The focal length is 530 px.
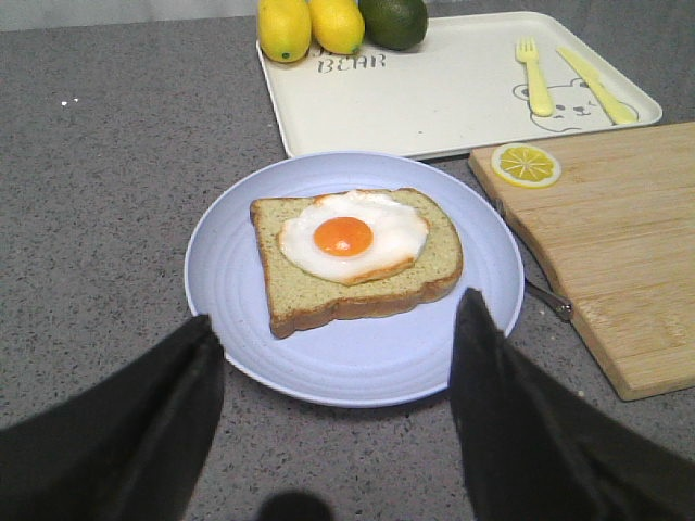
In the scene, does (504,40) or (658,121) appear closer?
(658,121)

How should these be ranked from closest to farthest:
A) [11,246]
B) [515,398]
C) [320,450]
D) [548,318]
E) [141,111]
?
[515,398]
[320,450]
[548,318]
[11,246]
[141,111]

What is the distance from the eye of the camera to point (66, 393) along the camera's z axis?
31.5 centimetres

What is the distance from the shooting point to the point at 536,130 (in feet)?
1.700

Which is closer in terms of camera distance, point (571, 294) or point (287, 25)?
point (571, 294)

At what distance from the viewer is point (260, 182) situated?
0.416m

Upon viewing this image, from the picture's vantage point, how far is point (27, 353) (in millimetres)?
333

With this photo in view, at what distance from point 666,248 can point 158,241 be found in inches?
14.76

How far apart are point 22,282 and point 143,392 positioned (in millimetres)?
352

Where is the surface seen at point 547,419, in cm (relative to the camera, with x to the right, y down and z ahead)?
(2.9, 2.7, 7.9)

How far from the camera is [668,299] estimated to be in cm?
35.5

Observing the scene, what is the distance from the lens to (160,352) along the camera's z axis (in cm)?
9.4

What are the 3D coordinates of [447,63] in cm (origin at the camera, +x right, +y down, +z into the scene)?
(11.3, -19.7, 60.9)

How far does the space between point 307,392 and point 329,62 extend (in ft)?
1.366

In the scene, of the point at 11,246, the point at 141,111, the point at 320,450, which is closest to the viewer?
the point at 320,450

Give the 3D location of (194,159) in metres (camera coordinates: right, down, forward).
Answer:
(-0.137, -0.069, 0.478)

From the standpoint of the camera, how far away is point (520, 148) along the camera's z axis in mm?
467

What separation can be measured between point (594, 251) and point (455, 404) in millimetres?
313

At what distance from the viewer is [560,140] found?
1.583 feet

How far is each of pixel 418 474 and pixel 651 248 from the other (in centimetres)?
23.9

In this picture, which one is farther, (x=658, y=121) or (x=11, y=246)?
(x=658, y=121)

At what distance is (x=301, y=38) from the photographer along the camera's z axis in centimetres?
57.6

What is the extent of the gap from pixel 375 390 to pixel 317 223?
0.408 ft
